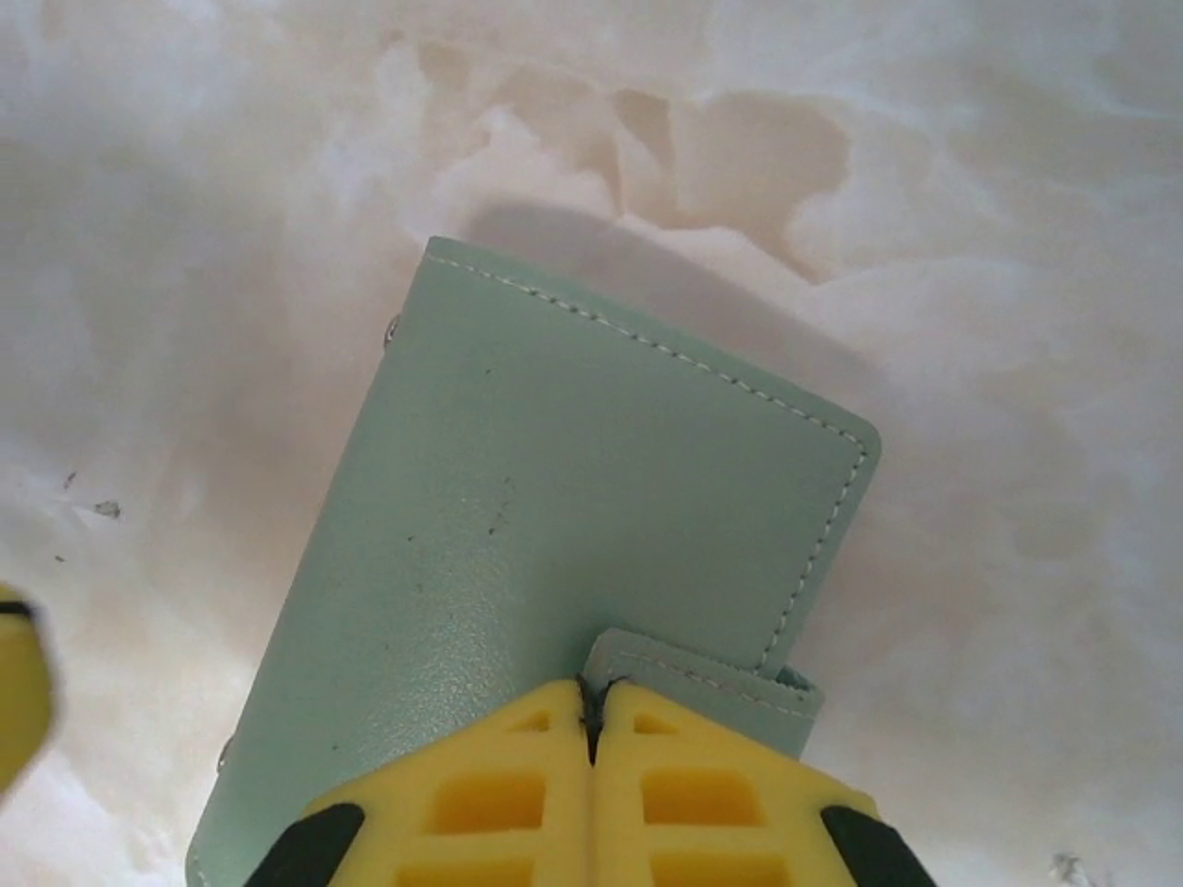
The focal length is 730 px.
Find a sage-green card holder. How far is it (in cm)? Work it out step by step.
Position in the image: (573, 488)
Opposite edges: (306, 554), (800, 747)
Size in pixels = sqrt((800 - 306)**2 + (747 - 554)**2) = 530 px
Real size ~ 7.8 cm
Depth = focal length * real size / size in pixels = 730 * 7.8 / 530 = 10.7 cm
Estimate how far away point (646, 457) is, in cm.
10.0
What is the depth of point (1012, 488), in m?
0.116
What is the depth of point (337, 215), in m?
0.129
